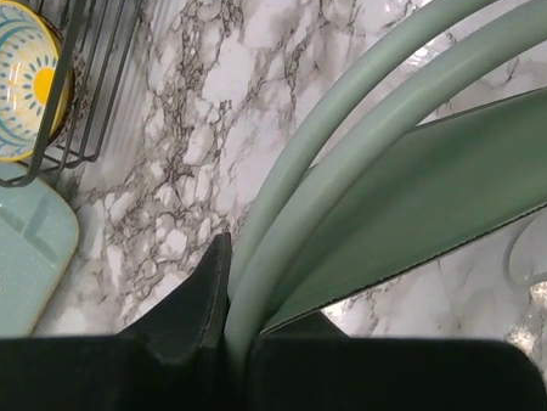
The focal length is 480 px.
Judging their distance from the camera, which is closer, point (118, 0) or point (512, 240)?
point (512, 240)

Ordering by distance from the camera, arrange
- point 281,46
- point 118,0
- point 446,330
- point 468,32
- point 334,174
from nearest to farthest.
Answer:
point 334,174, point 468,32, point 446,330, point 281,46, point 118,0

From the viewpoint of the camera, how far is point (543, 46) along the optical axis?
328 mm

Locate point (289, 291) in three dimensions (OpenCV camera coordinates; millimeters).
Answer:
(3, 15, 82)

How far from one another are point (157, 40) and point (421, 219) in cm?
40.1

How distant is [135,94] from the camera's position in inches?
17.33

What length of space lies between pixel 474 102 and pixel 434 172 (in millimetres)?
294

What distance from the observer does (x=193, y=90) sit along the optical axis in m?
0.420

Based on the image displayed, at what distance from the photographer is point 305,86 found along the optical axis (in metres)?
0.387

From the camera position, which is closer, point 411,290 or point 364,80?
point 364,80

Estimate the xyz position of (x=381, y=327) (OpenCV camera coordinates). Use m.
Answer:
(0.086, 0.098, 0.384)

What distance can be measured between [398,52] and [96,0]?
43.6 centimetres

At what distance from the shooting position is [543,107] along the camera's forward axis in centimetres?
8.1

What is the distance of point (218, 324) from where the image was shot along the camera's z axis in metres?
0.075

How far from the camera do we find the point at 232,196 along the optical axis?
1.366 feet

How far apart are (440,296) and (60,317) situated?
1.225ft

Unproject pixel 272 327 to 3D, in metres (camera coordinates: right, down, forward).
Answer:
(0.000, 0.020, 0.080)

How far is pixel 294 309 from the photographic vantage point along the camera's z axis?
8.0 centimetres

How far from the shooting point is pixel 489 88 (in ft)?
1.121

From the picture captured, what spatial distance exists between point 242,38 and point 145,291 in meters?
0.249

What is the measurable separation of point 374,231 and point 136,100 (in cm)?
39.9

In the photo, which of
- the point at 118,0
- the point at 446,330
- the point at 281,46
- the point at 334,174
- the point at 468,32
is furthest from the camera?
the point at 118,0

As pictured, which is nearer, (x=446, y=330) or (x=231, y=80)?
(x=446, y=330)
